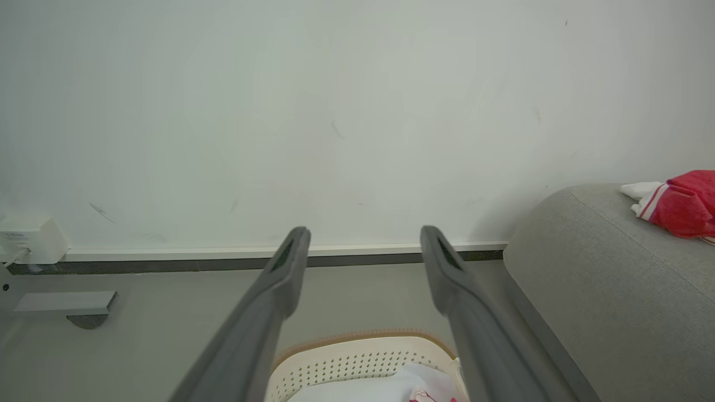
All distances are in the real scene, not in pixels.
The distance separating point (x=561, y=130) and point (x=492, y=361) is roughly 72.8cm.
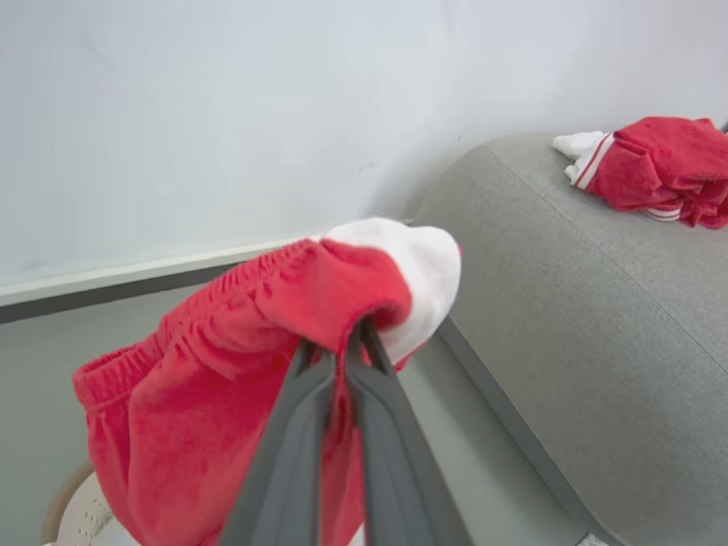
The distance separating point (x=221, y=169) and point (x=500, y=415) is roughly 55.3cm.
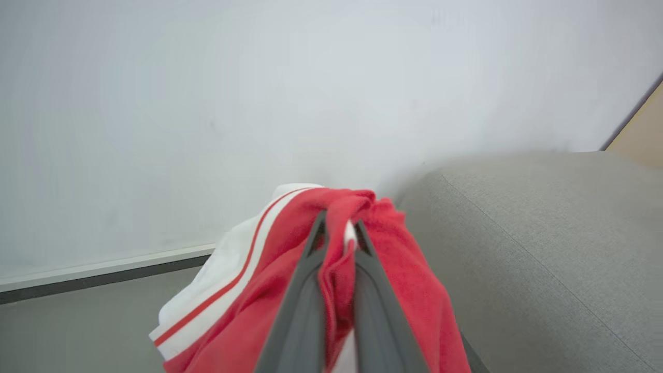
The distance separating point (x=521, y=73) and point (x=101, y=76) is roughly 92.4cm.
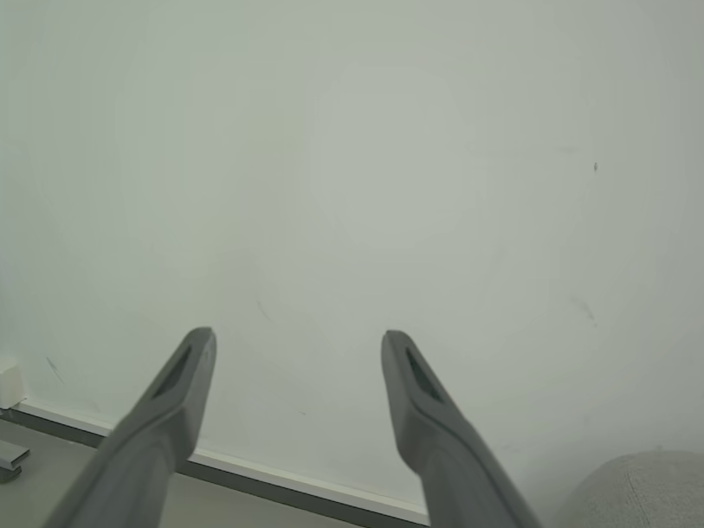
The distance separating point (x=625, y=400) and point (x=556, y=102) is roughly 37.3cm.
